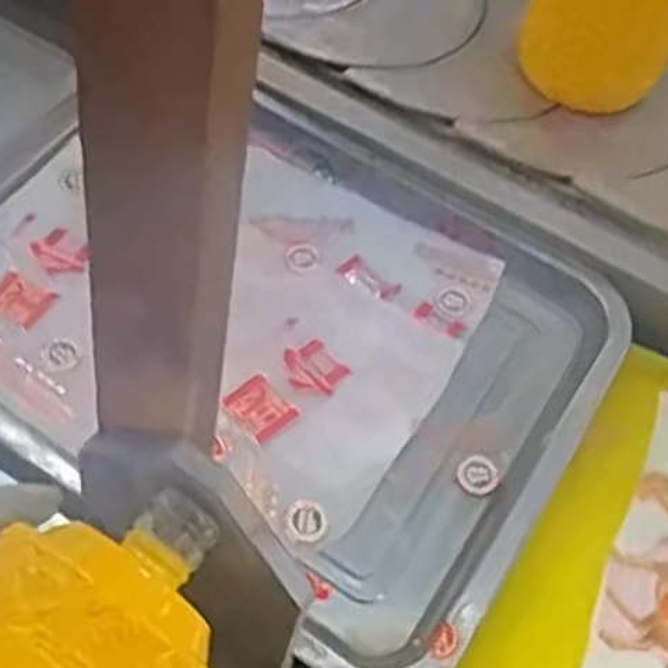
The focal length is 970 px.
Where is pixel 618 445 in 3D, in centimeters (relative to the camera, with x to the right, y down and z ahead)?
(13.8, 5.3, 48.8)

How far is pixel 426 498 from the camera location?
468 mm

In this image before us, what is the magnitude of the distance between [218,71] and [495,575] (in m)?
0.292

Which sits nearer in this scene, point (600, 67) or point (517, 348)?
point (517, 348)

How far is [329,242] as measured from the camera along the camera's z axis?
0.538m

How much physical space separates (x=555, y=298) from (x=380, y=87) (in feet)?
0.573

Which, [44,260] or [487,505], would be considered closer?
[487,505]

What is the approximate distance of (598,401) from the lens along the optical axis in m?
0.492

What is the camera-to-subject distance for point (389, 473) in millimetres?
471

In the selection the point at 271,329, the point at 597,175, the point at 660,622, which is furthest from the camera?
the point at 597,175

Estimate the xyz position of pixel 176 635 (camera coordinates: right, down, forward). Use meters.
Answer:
(-0.045, 0.086, 0.284)

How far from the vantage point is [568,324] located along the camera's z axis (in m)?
0.522

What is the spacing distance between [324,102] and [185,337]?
12.46 inches

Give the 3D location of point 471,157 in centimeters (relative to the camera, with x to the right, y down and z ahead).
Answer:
(8.1, -10.5, 57.6)

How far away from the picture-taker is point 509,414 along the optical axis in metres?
0.492

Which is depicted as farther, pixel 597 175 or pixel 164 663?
pixel 597 175

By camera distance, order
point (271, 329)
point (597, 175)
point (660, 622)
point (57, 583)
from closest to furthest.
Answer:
point (57, 583)
point (660, 622)
point (271, 329)
point (597, 175)

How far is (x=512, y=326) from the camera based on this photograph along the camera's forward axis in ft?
1.719

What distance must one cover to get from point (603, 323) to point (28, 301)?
0.300 meters

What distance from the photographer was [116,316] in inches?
11.85

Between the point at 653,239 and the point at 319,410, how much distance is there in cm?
21.9

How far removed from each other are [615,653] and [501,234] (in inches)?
8.89

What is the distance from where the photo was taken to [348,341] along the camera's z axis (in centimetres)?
51.1
